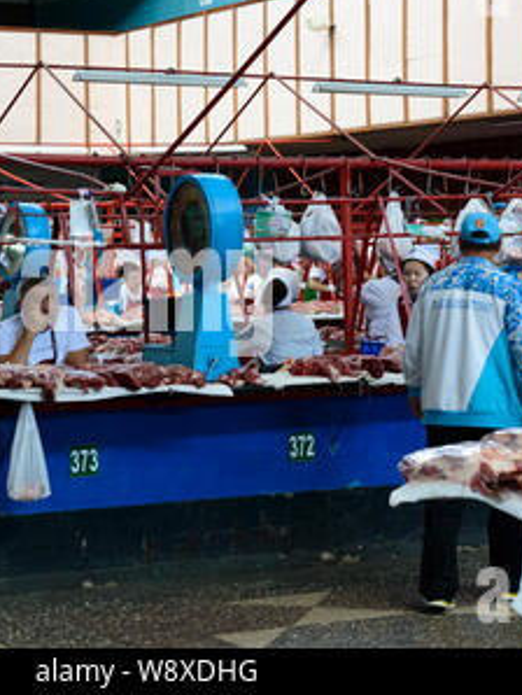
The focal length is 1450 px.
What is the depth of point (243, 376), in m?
8.13
